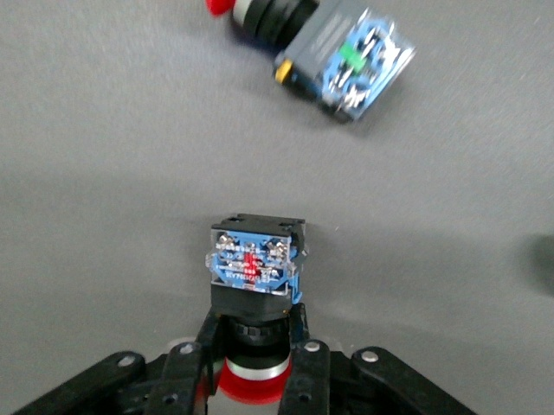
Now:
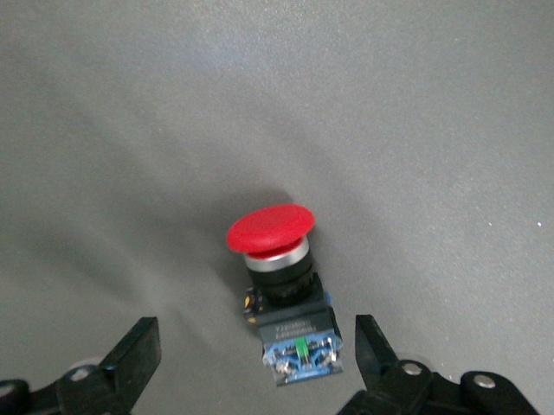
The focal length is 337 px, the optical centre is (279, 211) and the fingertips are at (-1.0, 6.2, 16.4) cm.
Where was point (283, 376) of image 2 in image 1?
[358, 105]
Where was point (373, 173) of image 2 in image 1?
out of view
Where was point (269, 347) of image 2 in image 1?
[322, 79]
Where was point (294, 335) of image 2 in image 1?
[333, 46]
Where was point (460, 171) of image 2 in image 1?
out of view
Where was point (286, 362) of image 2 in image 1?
[351, 88]
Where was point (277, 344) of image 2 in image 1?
[328, 69]
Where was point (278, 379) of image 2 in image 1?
[354, 112]
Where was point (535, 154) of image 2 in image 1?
out of view
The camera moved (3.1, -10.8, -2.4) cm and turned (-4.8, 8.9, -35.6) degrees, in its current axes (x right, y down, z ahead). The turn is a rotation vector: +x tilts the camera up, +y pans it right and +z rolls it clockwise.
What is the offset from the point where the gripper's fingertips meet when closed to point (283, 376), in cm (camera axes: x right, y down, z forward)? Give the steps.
Match in image 1: (358, 105)
Lens distortion: small
Without the rotation = (358, 105) rotated by (4.8, -8.9, 35.6) degrees = (363, 130)
Shift in y = 130 - 376 = -246 px
Pixels from centre = 130 - 211 = -81 px
Depth = (focal length * move down - pixels from centre * move ahead) / shift = (337 * (-10.8) - (-81) * (-2.4)) / (-246) = (-3639.6 - 194.4) / (-246) = -3834 / (-246) = 15.6 cm
Right of the camera = (x - centre x) * depth / focal length = (283 - 279) * 15.6 / 337 = 0.2 cm
Down from the camera = (y - centre y) * depth / focal length = (376 - 211) * 15.6 / 337 = 7.6 cm
From the fingertips = (right, down, depth) - fingertips = (0.2, 7.6, 15.6) - (-1.0, 6.2, 16.4) = (1.2, 1.4, -0.8) cm
Would the fingertips close on that exact spot? maybe
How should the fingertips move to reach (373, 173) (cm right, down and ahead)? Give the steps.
Match in image 1: out of view, so can't triangulate
Depth ≈ 15.9 cm
Right of the camera = (x - centre x) * depth / focal length = (373 - 279) * 15.9 / 337 = 4.4 cm
Down from the camera = (y - centre y) * depth / focal length = (173 - 211) * 15.9 / 337 = -1.8 cm
From the fingertips = (right, down, depth) - fingertips = (4.4, -1.8, 15.9) - (-1.0, 6.2, 16.4) = (5.4, -8.0, -0.5) cm
Would the fingertips close on that exact spot? no
